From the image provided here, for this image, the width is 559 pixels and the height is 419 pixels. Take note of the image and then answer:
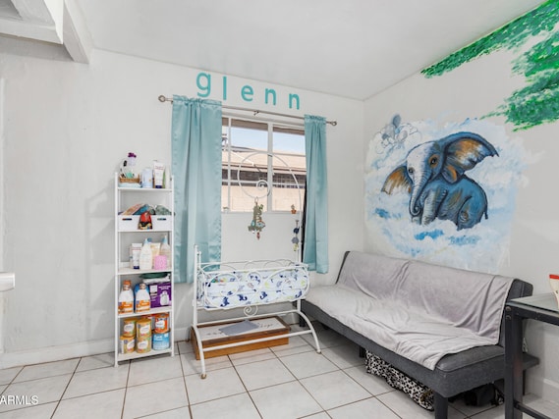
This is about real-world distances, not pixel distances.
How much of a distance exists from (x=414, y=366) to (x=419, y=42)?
2412 millimetres

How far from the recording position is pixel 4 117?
2380 mm

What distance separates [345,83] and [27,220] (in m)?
3.16

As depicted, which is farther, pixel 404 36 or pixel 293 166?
pixel 293 166

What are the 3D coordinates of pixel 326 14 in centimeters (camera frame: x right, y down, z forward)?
(33, -137, 213)

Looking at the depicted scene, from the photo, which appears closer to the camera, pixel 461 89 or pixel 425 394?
pixel 425 394

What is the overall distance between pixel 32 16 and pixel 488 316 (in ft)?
11.0

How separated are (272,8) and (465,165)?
6.24 feet

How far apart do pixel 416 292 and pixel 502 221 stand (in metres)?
0.86

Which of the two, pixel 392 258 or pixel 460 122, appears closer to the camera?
pixel 460 122

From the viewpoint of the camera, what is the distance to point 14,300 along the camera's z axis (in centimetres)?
241

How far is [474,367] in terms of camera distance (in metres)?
1.71

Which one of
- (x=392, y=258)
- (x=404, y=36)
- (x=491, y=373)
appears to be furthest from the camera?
(x=392, y=258)

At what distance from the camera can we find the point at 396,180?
313 cm

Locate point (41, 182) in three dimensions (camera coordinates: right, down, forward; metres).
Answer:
(-1.92, -0.22, 2.48)

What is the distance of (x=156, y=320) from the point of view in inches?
101

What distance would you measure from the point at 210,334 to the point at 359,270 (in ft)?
5.26

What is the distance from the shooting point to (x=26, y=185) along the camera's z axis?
2.44 meters

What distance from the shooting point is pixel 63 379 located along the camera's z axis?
2217 millimetres

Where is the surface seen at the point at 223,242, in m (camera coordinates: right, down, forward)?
(-0.56, 0.33, 3.02)

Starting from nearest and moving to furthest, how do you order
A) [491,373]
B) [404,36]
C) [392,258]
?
[491,373]
[404,36]
[392,258]

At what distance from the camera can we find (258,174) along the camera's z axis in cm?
322

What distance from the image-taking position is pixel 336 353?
8.64ft
